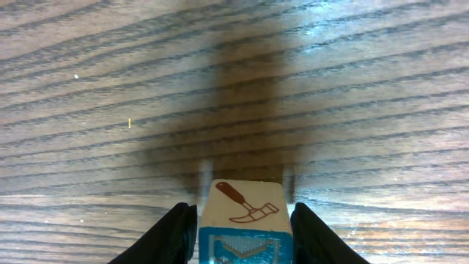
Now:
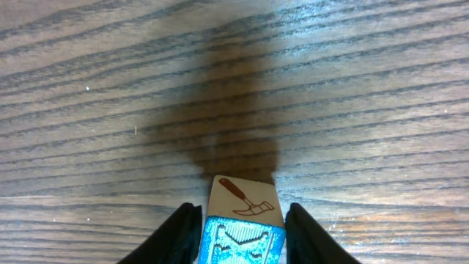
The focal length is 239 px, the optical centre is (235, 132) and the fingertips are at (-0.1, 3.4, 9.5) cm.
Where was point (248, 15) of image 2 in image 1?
out of view
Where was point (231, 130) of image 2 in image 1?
[236, 122]
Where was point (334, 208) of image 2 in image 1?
[354, 212]
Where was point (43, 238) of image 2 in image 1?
[35, 240]
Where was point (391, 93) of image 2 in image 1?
[424, 78]
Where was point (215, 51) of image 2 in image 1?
[216, 31]
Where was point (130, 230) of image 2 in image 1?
[126, 233]
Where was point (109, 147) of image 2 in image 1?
[101, 141]
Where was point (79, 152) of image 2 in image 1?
[70, 148]
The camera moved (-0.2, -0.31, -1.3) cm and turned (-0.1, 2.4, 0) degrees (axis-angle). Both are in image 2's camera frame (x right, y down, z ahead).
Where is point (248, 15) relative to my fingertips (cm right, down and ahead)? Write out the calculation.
Match in image 1: out of view, so can't triangulate
Depth ≈ 9.3 cm
Right of the camera = (x − centre x) × depth / focal length = (248 − 235) × 9.3 / 239 = 0.5 cm
Down from the camera = (y − centre y) × depth / focal length = (15 − 132) × 9.3 / 239 = -4.6 cm
From the fingertips = (right, down, depth) − fingertips = (0.5, -4.6, 9.3) − (-0.1, 3.4, 9.5) = (0.6, -8.0, -0.2) cm
Between the fingers? no
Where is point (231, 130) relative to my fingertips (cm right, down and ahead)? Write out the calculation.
Match in image 1: (236, 122)
Lens distortion: small
With the camera's turn undone = (236, 122) rotated by (0.1, -2.4, 0) degrees = (226, 122)
Disparity in y = 122 − 130 = -8 px, too small to triangulate
Depth ≈ 10.8 cm
Right of the camera = (x − centre x) × depth / focal length = (231 − 235) × 10.8 / 239 = -0.2 cm
Down from the camera = (y − centre y) × depth / focal length = (130 − 132) × 10.8 / 239 = -0.1 cm
From the fingertips = (right, down, depth) − fingertips = (-0.2, -0.1, 10.8) − (-0.1, 3.4, 9.5) = (-0.1, -3.5, 1.3) cm
Between the fingers? no
